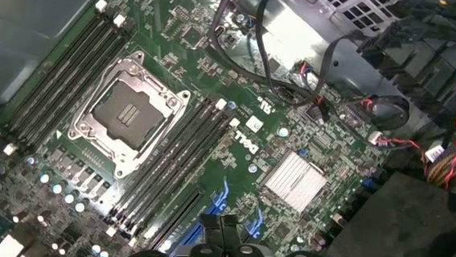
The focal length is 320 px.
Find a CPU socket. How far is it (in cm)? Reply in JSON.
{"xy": [129, 112], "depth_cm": 29.0}
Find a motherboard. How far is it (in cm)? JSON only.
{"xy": [135, 134], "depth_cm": 29.1}
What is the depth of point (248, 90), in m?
0.298
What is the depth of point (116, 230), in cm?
27.7
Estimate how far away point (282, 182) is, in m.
0.293
